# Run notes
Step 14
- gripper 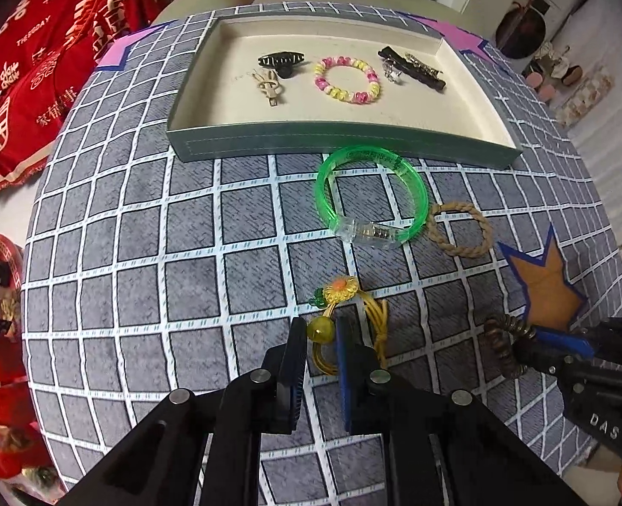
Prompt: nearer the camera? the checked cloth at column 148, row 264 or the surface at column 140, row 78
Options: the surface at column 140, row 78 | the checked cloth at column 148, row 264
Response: the checked cloth at column 148, row 264

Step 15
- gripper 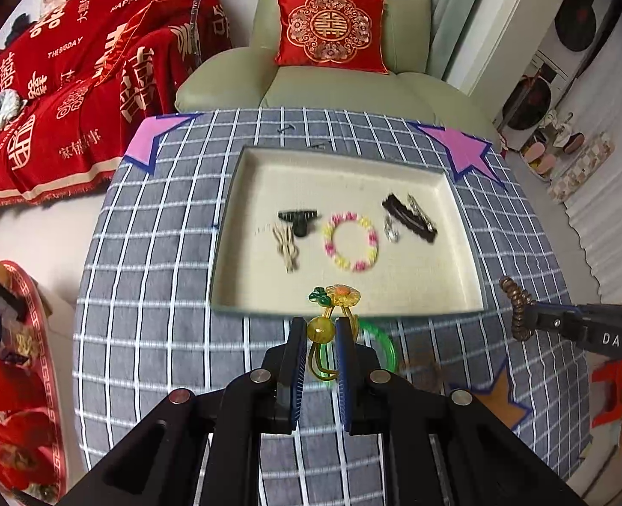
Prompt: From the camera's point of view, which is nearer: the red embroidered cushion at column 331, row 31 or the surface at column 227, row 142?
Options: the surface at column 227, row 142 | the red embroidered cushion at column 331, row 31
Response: the surface at column 227, row 142

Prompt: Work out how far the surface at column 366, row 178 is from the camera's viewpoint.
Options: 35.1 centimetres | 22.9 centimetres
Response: 35.1 centimetres

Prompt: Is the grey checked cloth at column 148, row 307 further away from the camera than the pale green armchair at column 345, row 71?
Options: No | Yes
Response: No

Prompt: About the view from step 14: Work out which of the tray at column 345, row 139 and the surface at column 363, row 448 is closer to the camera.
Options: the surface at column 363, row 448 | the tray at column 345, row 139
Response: the surface at column 363, row 448

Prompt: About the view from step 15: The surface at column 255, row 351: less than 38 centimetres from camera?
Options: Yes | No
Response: Yes

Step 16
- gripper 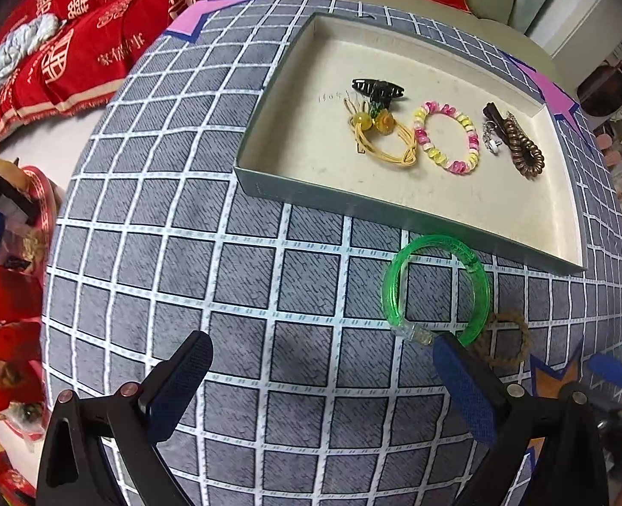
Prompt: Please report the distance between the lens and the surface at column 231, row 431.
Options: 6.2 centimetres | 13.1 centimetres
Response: 13.1 centimetres

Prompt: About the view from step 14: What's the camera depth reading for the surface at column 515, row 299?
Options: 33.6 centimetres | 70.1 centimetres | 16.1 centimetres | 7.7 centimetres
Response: 16.1 centimetres

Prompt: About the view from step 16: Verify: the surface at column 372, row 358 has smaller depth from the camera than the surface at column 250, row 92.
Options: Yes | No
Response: Yes

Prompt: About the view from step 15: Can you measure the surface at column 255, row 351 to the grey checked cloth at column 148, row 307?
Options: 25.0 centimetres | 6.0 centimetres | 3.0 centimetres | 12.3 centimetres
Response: 12.3 centimetres

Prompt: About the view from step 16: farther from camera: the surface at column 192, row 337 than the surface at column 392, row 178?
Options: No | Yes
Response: No

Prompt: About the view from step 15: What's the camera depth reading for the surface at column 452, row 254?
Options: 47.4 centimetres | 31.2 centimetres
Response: 31.2 centimetres

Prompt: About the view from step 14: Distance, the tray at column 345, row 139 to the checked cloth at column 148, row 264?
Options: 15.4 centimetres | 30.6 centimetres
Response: 15.4 centimetres

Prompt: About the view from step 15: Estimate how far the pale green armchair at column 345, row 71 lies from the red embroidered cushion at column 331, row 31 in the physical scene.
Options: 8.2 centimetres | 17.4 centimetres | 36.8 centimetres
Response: 17.4 centimetres

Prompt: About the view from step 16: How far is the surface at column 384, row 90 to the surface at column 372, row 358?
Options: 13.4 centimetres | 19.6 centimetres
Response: 19.6 centimetres

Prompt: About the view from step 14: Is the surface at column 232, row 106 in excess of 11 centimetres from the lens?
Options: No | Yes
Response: Yes

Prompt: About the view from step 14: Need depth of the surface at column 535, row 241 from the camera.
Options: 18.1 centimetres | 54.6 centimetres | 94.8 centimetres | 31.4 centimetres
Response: 18.1 centimetres

